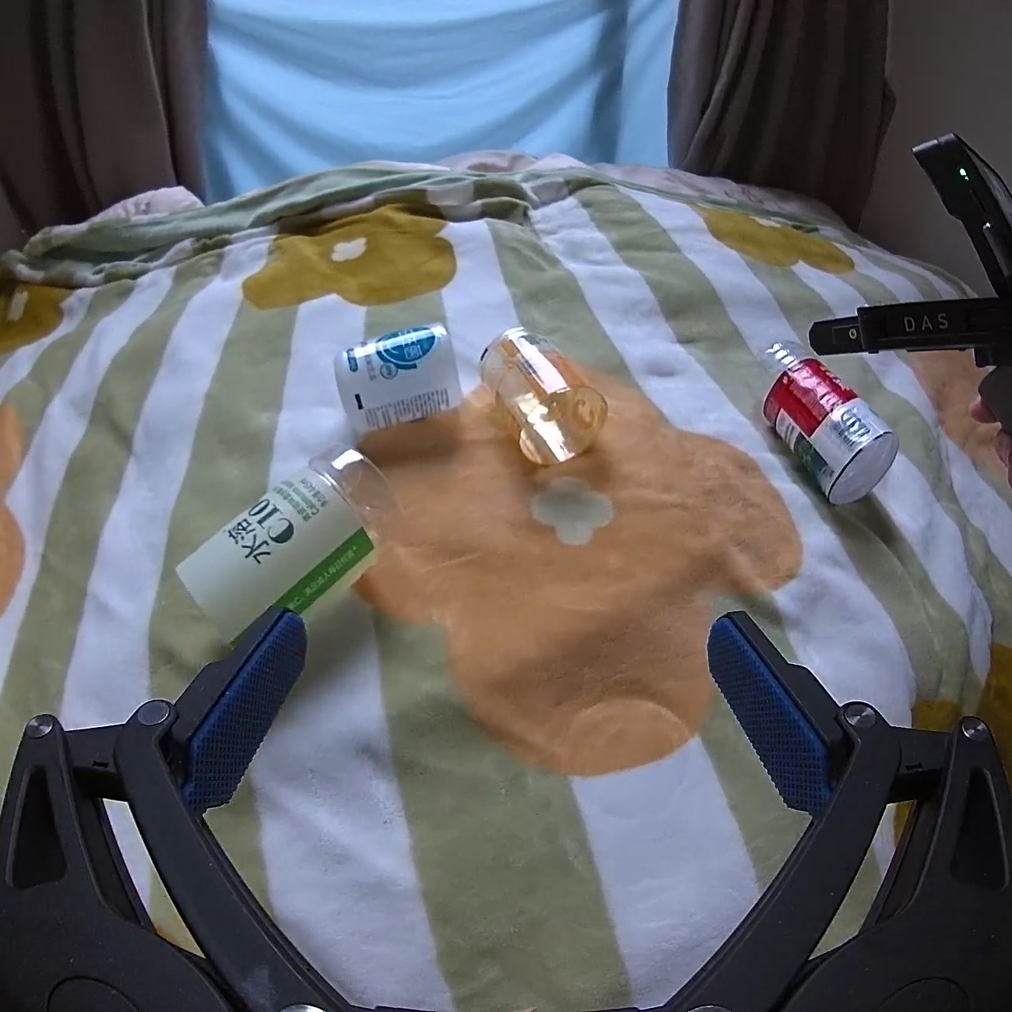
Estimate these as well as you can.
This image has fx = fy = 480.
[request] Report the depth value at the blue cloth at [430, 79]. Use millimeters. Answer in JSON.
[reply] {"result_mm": 763}
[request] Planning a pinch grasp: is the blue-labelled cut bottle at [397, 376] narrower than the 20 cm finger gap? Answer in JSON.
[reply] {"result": true}
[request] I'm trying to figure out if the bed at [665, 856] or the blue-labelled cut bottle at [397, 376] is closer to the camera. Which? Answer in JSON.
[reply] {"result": "bed"}
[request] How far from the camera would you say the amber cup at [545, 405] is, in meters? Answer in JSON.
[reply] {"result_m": 0.299}
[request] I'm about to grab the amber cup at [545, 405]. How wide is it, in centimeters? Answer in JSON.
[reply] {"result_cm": 5.0}
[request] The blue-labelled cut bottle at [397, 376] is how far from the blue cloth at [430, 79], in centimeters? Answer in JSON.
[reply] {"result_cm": 93.4}
